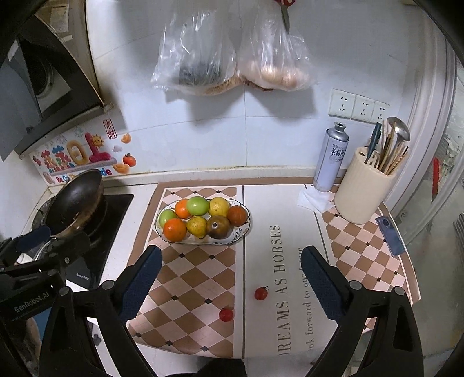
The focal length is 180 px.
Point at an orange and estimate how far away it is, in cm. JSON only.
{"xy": [174, 229], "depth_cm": 43.4}
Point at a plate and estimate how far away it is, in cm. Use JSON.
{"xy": [237, 232], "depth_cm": 47.9}
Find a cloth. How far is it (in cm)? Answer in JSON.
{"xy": [316, 200], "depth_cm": 53.4}
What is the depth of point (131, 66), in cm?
34.7
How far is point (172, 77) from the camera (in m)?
0.29
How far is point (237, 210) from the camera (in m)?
0.47
